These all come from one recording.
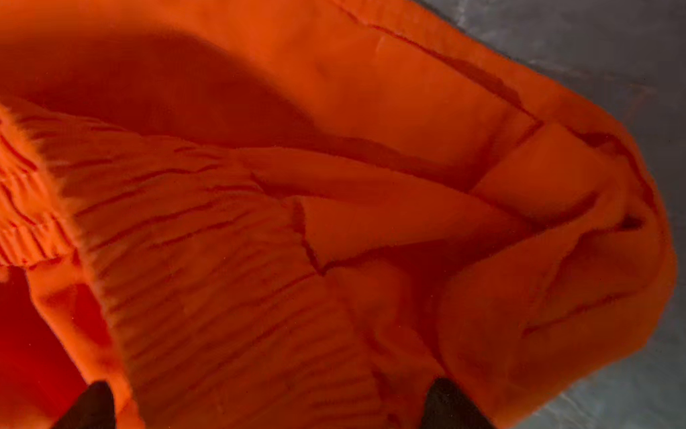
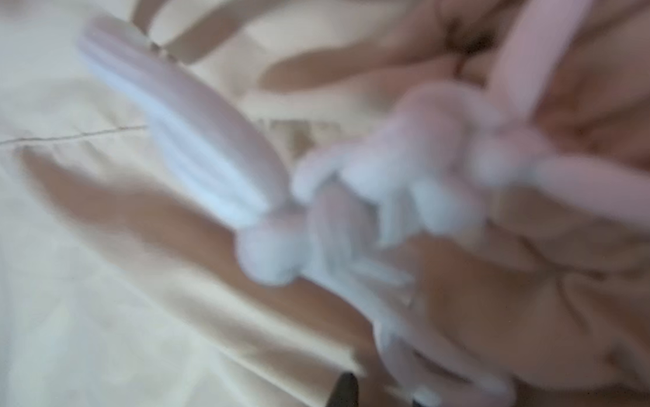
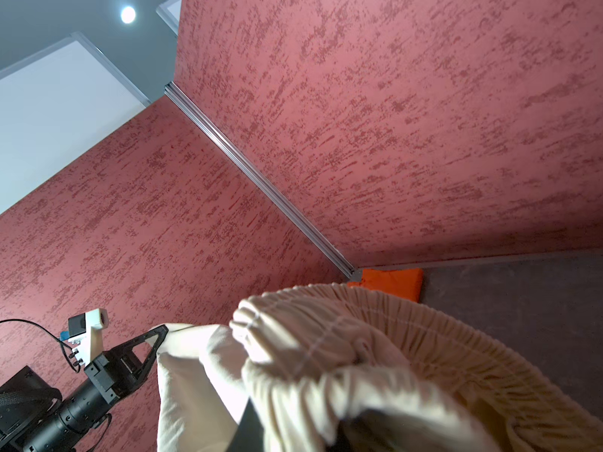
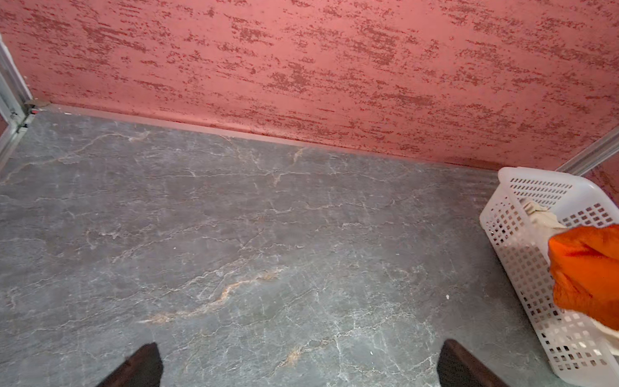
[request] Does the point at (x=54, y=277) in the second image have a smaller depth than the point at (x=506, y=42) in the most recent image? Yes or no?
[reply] Yes
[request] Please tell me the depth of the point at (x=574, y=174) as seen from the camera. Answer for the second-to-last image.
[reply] 46.6cm
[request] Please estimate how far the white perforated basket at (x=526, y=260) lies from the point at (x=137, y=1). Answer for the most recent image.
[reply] 68.2cm
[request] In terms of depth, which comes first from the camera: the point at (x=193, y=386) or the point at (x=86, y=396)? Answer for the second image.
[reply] The point at (x=193, y=386)
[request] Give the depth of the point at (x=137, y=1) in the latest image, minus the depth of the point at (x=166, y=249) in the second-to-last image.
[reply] -39.7cm
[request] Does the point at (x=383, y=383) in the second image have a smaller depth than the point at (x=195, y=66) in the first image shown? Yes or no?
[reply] Yes
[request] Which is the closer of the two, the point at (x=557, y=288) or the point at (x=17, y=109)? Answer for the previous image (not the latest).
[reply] The point at (x=557, y=288)
